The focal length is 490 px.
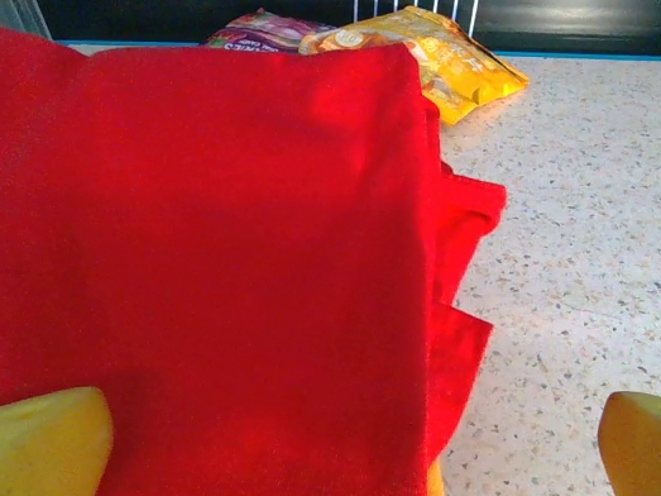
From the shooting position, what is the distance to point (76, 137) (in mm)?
152

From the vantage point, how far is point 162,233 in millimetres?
140

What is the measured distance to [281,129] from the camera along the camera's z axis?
156 mm

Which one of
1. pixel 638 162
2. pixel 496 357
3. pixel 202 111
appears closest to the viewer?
pixel 202 111

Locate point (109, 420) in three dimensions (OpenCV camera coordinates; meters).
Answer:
(-0.043, 0.033, 0.096)

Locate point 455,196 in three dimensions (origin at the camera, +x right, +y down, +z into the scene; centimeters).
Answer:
(4.2, -1.7, 16.4)

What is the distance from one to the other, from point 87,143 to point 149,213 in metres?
0.032

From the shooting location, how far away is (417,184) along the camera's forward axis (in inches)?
5.60

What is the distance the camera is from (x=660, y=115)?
0.367 metres

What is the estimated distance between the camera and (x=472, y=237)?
16.9 cm

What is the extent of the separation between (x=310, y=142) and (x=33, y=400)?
0.100 m

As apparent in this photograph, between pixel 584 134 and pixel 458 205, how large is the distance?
0.797 feet

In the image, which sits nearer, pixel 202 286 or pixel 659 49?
pixel 202 286

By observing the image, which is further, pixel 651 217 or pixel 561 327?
pixel 651 217

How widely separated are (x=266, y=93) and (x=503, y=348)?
156 millimetres

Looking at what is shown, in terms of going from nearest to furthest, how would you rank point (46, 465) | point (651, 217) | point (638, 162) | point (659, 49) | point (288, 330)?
point (46, 465)
point (288, 330)
point (651, 217)
point (638, 162)
point (659, 49)

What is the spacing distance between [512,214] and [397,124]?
0.539ft

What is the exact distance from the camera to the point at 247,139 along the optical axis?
15.3cm

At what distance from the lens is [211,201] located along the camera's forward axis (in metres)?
0.144

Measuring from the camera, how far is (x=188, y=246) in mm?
139

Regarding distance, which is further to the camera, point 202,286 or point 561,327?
point 561,327

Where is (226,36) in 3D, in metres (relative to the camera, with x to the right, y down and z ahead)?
(-0.083, -0.171, 0.395)

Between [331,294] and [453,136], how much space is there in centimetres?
25.2
